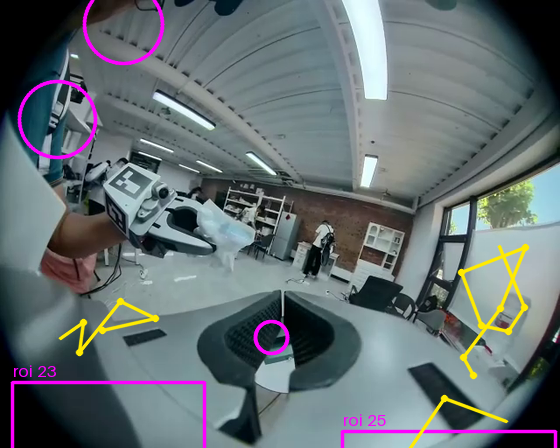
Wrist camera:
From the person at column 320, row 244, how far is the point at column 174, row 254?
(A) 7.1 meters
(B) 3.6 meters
B
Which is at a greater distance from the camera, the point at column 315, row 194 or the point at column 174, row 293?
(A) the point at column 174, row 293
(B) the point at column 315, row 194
B
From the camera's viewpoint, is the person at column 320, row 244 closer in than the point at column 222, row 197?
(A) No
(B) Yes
B
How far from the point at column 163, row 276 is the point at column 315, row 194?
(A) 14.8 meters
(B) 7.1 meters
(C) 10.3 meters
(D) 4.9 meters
D
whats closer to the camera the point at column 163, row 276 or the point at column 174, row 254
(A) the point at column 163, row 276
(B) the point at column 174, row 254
A
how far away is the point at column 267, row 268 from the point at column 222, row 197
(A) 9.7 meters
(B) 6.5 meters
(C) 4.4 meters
C
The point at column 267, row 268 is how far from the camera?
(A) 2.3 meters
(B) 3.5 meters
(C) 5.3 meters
B
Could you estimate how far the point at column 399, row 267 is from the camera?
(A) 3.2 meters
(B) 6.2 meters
A
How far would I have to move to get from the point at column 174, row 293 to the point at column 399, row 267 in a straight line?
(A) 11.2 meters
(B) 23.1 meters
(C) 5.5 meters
C
